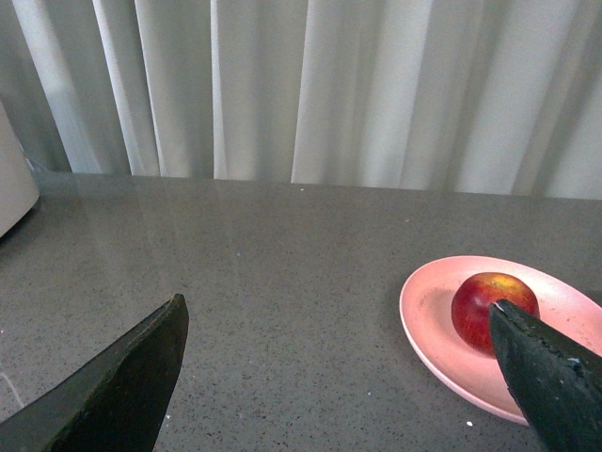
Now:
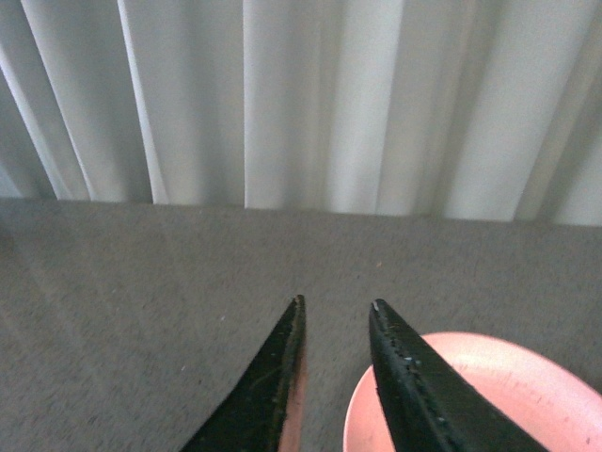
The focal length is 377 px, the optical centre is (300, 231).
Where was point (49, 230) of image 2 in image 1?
[132, 196]
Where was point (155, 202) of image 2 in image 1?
[216, 178]
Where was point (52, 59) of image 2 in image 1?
[152, 57]
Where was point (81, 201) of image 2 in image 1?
[153, 176]
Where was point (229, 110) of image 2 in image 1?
[284, 100]
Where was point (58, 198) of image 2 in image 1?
[133, 173]
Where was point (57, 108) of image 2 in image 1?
[146, 97]
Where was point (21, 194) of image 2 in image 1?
[101, 170]
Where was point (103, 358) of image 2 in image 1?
[206, 275]
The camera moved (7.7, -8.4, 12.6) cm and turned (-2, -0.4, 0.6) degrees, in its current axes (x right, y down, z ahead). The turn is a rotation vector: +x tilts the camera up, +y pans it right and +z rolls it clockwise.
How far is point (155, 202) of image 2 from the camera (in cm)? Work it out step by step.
Match in image 1: (216, 178)
Lens distortion: small
Without the rotation = (216, 178) rotated by (2, 0.4, -0.6) degrees = (218, 165)
Disparity in x = 218 - 155 = 63 px
Pixels from centre = 218 - 300 = -82 px
Depth = (focal length * move right - pixels from centre * move ahead) / disparity = (377 * 7.7 - (-82) * 12.6) / 63 = (2902.9 - (-1033.2)) / 63 = 3936.1 / 63 = 62.5 cm
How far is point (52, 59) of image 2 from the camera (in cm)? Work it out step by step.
Match in image 1: (152, 57)
Lens distortion: small
Without the rotation = (152, 57) rotated by (2, 0.4, -0.6) degrees = (151, 43)
Disparity in x = 151 - 52 = 99 px
Pixels from centre = 151 - 300 = -149 px
Depth = (focal length * move right - pixels from centre * move ahead) / disparity = (377 * 7.7 - (-149) * 12.6) / 99 = (2902.9 - (-1877.4)) / 99 = 4780.3 / 99 = 48.3 cm
